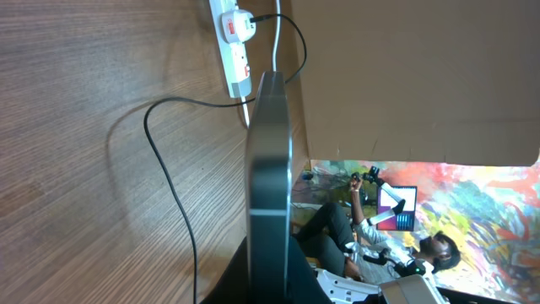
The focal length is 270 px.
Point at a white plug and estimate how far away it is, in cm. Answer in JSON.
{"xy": [239, 28], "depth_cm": 44.6}
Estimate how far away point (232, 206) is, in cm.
55.3
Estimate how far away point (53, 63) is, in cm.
25.5
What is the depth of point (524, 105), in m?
0.704
